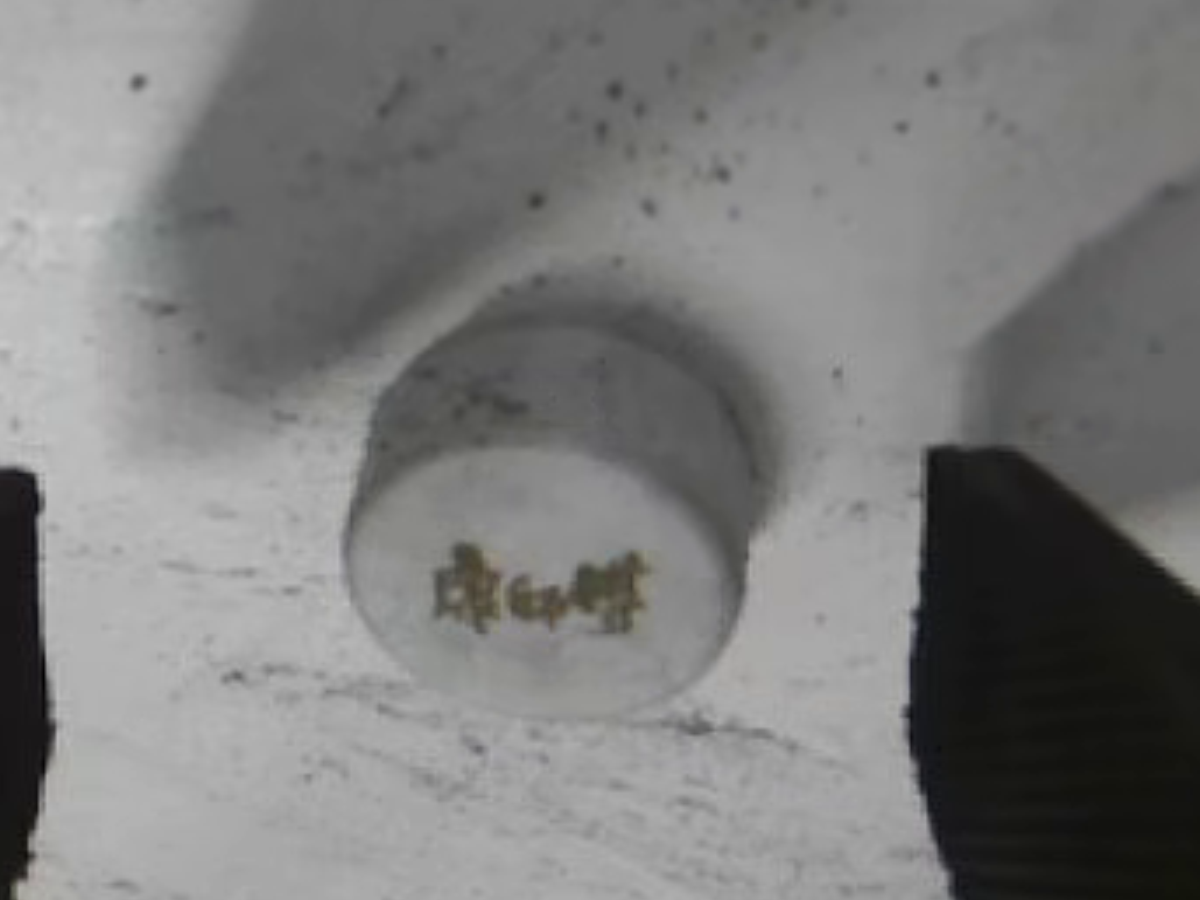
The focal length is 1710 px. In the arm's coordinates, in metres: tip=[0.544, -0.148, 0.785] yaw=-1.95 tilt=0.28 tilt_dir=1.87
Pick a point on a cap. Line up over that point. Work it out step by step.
Cap: pixel (554, 513)
Going straight down, the gripper lands at: (485, 591)
Gap right in the image ≈ 0.004 m
Gap up in the image ≈ 0.008 m
Image right, in the arm's axes = (cos(yaw), sin(yaw)) = (cos(-1.95), sin(-1.95)) = (-0.370, -0.929)
Image up, in the arm's axes = (-sin(yaw), cos(yaw)) = (0.929, -0.370)
Move = gap right · image right + gap up · image up = 0.004 · (-0.370, -0.929) + 0.008 · (0.929, -0.370) = (0.006, -0.007) m
New position = tip + move = (0.544, -0.148) + (0.006, -0.007) = (0.550, -0.155) m
Distance to move = √(0.006² + (-0.007)²) = 0.009 m
Already lined up (within 0.02 m)? 0.009 < 0.02, so yes
